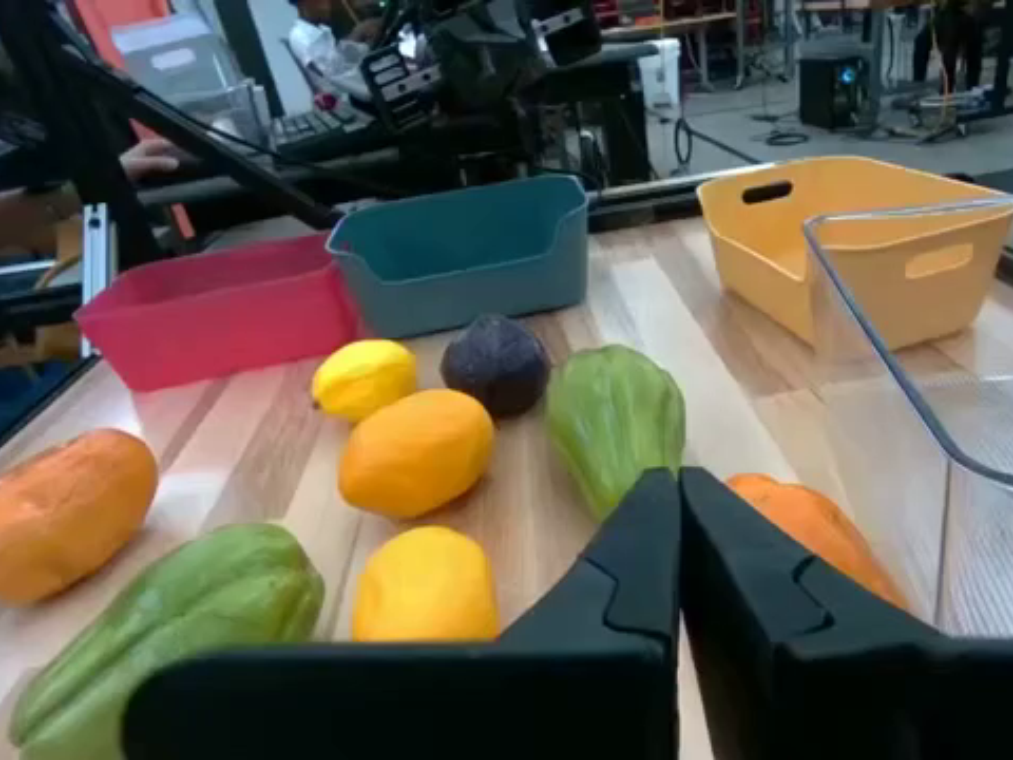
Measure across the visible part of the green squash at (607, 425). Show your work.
Real size ≈ 6.5 cm
Edge pixels: (560, 452), (676, 387)
Size in pixels = √((676 - 560)² + (452 - 387)²) = 133 px
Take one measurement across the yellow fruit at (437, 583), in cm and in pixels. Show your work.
Real size ≈ 4.8 cm
Edge pixels: (359, 583), (492, 583)
Size in pixels = 492 - 359 = 133 px
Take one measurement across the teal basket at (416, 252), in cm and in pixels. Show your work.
Real size ≈ 18.3 cm
Edge pixels: (345, 280), (585, 234)
Size in pixels = √((585 - 345)² + (280 - 234)²) = 244 px
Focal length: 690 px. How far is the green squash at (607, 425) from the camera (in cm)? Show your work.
Distance from the camera = focal length · real size / size in pixels = 690 · 6.5 / 133 = 33.7 cm
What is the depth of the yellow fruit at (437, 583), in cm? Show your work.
Distance from the camera = focal length · real size / size in pixels = 690 · 4.8 / 133 = 24.9 cm
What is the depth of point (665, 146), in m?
4.623
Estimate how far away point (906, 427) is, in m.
0.217
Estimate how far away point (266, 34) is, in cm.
461.2
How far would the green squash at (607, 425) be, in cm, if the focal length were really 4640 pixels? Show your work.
Distance from the camera = focal length · real size / size in pixels = 4640 · 6.5 / 133 = 226.8 cm
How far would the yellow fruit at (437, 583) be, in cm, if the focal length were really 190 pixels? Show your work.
Distance from the camera = focal length · real size / size in pixels = 190 · 4.8 / 133 = 6.9 cm
